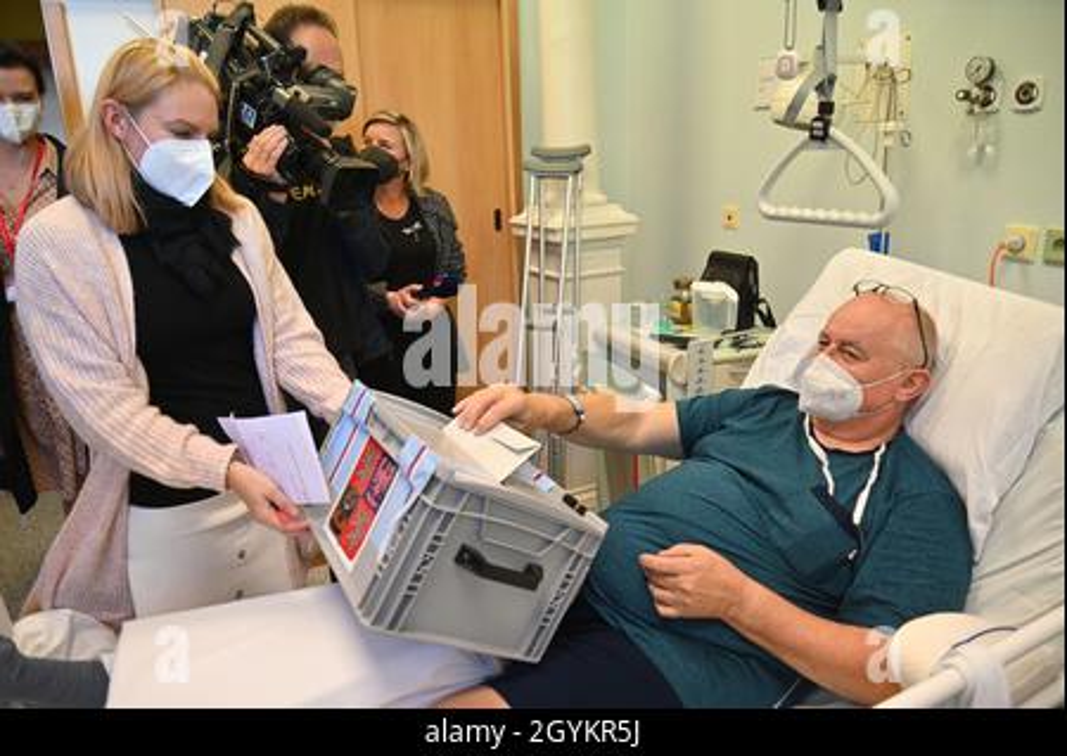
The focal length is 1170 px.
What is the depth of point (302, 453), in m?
1.763
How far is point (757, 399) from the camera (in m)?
2.138
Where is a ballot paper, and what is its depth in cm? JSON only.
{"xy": [280, 453], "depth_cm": 179.8}
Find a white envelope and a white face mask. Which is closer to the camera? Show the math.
White envelope: at (494, 449), depth ≈ 175.5 cm
White face mask: at (833, 389), depth ≈ 193.1 cm
Compare the depths: 175.5 < 193.1
Closer: white envelope
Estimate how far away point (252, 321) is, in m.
2.085
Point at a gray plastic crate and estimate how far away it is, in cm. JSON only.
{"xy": [465, 551], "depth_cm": 156.0}
